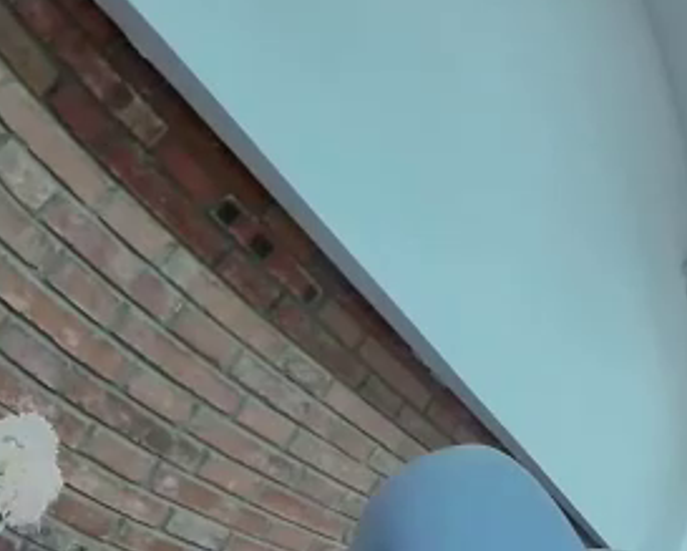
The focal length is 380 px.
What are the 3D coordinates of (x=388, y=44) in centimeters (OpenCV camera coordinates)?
(6.1, -42.0, 67.3)

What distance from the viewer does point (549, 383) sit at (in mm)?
925

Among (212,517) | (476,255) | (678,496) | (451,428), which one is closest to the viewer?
(212,517)

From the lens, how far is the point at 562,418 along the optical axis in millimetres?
972

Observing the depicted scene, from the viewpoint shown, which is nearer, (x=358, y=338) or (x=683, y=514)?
(x=358, y=338)

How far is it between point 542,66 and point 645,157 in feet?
2.603

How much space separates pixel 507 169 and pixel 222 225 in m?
0.605

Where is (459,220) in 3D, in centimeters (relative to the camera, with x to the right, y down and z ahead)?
(22.6, -11.7, 75.3)

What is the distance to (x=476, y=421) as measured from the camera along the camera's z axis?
0.989 m

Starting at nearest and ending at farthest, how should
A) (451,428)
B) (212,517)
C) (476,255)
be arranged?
(212,517) < (476,255) < (451,428)

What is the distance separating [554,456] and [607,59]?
1416 mm

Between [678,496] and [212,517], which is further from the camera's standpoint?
[678,496]

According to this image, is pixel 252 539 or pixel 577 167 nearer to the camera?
pixel 252 539

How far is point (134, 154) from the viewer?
63.0 centimetres

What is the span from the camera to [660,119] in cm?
138.9

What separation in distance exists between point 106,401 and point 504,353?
0.806 metres

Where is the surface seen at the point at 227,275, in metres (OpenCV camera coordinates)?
(-0.201, -0.003, 0.692)

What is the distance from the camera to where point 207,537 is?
637 mm

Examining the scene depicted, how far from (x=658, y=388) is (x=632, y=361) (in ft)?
1.636

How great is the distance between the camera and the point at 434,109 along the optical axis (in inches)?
28.52

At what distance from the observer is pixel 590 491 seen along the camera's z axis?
1101 mm

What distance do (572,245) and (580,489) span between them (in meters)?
0.916

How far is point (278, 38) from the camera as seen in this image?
0.581 metres
